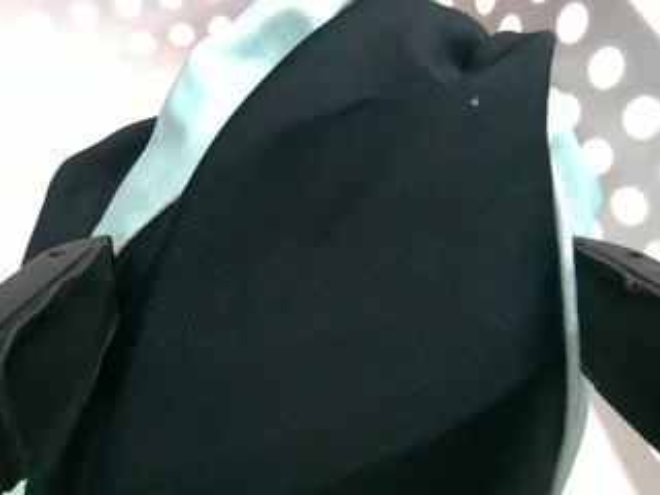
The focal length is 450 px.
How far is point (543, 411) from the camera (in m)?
0.085
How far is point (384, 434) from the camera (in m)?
0.081
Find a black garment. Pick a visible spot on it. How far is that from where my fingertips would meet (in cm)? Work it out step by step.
Where the fingertips would meet: pixel (345, 273), depth ≈ 11.2 cm
Black garment: pixel (333, 359), depth ≈ 8.5 cm
Forward = object depth - fingertip depth = 8.5 - 11.2 = -2.7 cm
Right of the fingertips ≈ -0.5 cm
Down from the fingertips ≈ 1.5 cm
Distance = √(forward² + right² + down²) = √((-2.7)² + (-0.5)² + 1.5²) = 3.1 cm
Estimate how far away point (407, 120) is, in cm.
9.6
